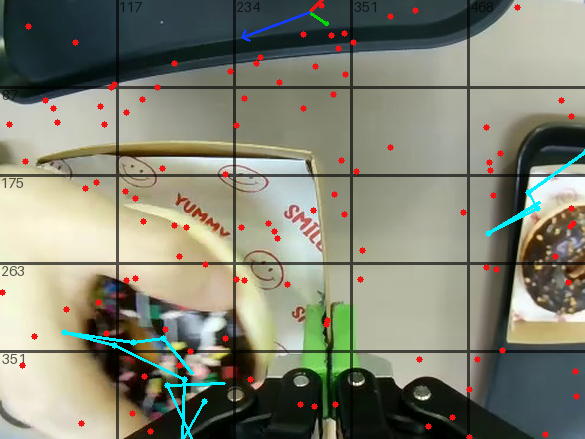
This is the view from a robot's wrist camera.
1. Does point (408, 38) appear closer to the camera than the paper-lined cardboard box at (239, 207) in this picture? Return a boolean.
False
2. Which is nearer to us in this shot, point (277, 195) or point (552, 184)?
Point (277, 195)
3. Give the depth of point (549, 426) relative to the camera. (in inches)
13.9 inches
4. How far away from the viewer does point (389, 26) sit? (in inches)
10.8 inches
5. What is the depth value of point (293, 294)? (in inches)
6.2 inches
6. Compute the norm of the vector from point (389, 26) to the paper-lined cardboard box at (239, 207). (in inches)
7.9 inches
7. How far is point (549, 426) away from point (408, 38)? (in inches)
15.9 inches
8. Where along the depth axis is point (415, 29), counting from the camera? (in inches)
10.5 inches
